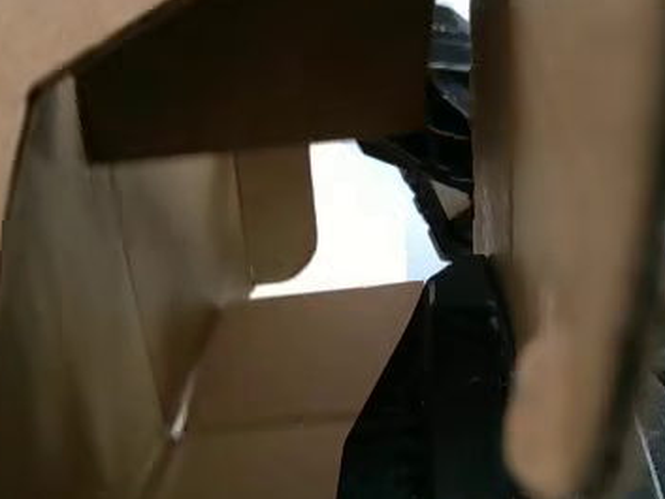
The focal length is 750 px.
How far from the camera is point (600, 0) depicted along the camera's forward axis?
5.0cm

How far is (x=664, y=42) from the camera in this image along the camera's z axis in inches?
1.74

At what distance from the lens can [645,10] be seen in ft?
0.146

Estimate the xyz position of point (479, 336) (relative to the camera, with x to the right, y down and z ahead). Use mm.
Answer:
(14, 8, 72)

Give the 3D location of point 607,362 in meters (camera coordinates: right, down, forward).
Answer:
(0.022, 0.009, 0.056)

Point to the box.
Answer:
[573, 147]

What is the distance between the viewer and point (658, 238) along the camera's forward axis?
53 millimetres

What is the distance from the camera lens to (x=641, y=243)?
5.2cm

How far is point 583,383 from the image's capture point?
5.9 cm

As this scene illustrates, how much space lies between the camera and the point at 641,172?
0.050m

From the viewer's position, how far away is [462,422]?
0.216 feet
